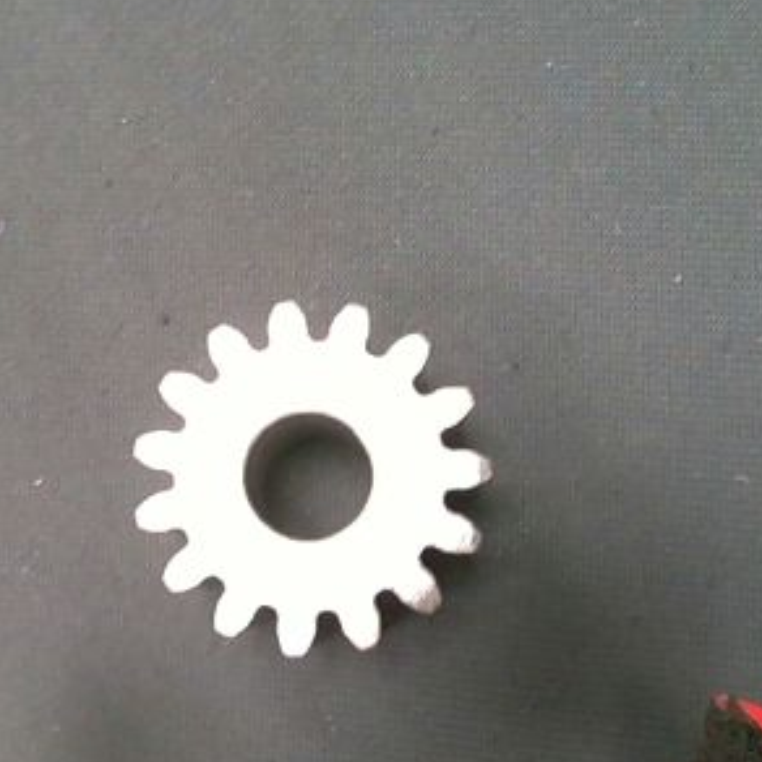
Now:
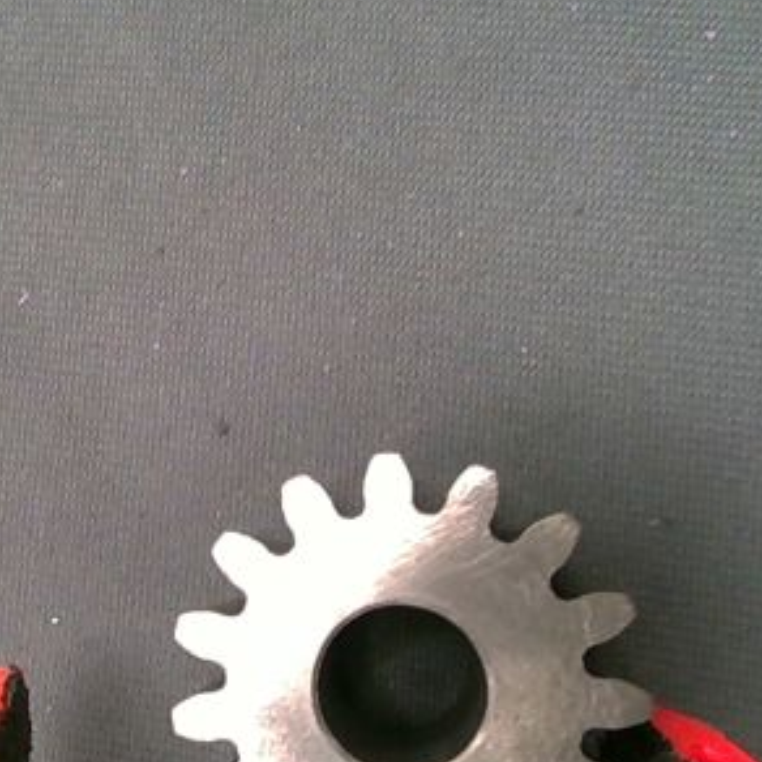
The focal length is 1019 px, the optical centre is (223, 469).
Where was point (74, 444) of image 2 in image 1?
[47, 342]
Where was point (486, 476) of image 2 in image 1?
[360, 311]
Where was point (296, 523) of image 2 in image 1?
[219, 359]
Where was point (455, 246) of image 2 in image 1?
[340, 165]
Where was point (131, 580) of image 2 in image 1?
[98, 445]
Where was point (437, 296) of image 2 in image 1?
[328, 204]
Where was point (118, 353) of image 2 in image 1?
[79, 267]
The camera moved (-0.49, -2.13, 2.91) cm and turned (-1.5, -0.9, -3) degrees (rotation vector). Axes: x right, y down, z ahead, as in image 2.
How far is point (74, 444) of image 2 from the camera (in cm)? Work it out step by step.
Same point in image 1: (47, 342)
Lens distortion: small
Without the rotation = (47, 342) rotated by (1.5, 0.9, 3) degrees = (70, 307)
Disparity in y = 307 - 444 = -137 px
Pixels from centre = 307 - 469 = -162 px
Depth = (focal length * move down - pixels from centre * move ahead) / disparity = (1019 * (-2.13) - (-162) * 2.91) / (-137) = (-2170.47 - (-471.42)) / (-137) = -1699.05 / (-137) = 12.4 cm
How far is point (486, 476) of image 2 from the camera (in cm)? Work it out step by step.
Same point in image 1: (360, 311)
Lens distortion: small
Without the rotation = (360, 311) rotated by (1.5, 0.9, 3) degrees = (386, 291)
Disparity in y = 291 - 476 = -185 px
Pixels from centre = 291 - 469 = -178 px
Depth = (focal length * move down - pixels from centre * move ahead) / disparity = (1019 * (-2.13) - (-178) * 2.91) / (-185) = (-2170.47 - (-517.98)) / (-185) = -1652.49 / (-185) = 8.9 cm
